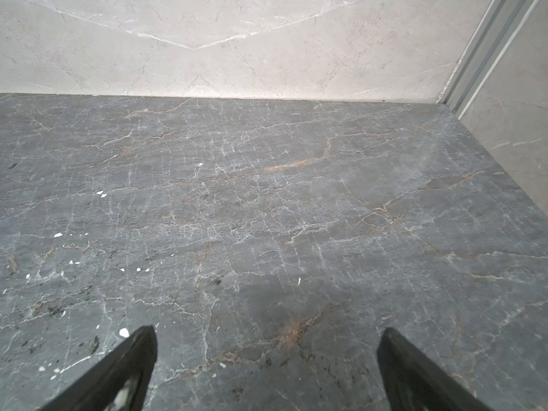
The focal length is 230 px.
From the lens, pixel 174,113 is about 13.7 inches away.
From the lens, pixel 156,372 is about 5.9 inches away.
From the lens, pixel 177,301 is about 7.0 inches away.
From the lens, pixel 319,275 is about 7.6 inches away.
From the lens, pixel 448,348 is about 6.4 inches away.
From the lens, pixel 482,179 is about 10.6 inches away.
